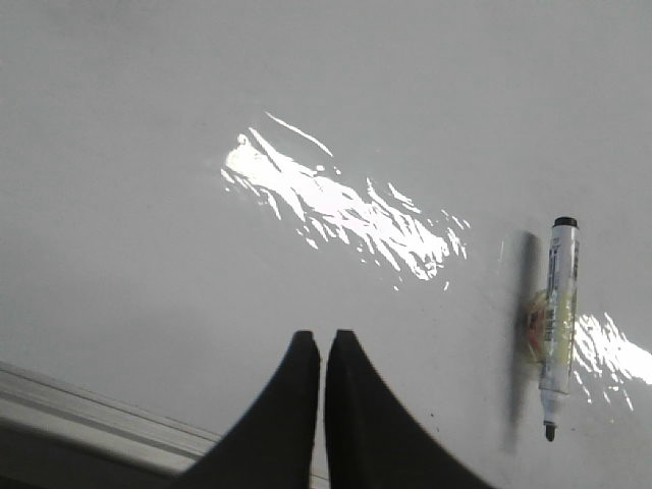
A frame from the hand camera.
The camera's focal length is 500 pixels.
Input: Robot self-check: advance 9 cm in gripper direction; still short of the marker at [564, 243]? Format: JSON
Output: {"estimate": true}
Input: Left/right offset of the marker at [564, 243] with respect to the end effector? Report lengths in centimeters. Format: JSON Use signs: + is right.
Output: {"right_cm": 14.6}
